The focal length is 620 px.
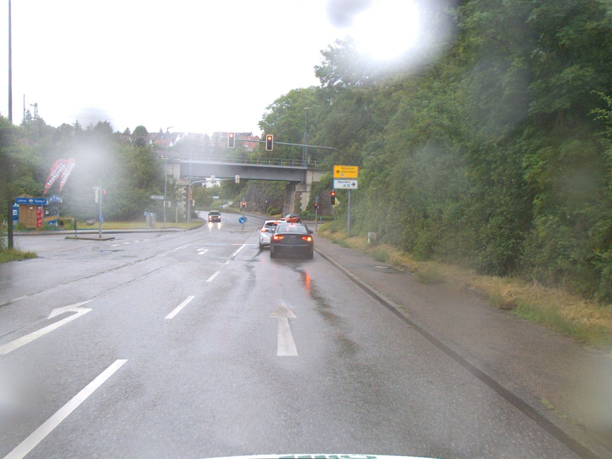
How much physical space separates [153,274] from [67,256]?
987cm

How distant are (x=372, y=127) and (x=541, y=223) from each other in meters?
33.0

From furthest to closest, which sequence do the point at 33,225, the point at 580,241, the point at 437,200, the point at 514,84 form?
1. the point at 33,225
2. the point at 437,200
3. the point at 514,84
4. the point at 580,241

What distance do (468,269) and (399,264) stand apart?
5.21 m

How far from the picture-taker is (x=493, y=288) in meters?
13.2

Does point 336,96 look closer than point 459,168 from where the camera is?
No

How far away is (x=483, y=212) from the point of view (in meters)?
15.5

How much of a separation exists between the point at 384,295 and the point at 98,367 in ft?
22.9

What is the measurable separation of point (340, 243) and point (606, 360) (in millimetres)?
29397

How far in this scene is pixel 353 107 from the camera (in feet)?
161

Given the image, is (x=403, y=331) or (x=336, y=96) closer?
(x=403, y=331)

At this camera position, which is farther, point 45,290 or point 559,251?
point 45,290

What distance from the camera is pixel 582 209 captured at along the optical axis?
11.1m

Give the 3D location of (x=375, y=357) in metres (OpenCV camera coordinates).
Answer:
(0.81, 1.43, 7.27)

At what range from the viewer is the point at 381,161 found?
106ft

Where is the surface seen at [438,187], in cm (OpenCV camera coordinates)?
(457, -137, 2132)

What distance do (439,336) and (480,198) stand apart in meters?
9.12

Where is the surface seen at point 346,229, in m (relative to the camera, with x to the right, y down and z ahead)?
(2.86, 0.00, 44.02)

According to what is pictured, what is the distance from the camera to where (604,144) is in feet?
41.0

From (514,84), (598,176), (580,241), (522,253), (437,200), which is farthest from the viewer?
(437,200)

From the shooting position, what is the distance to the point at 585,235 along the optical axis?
11.5m

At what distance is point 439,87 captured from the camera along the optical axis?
25069 millimetres

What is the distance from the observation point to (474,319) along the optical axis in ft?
32.0
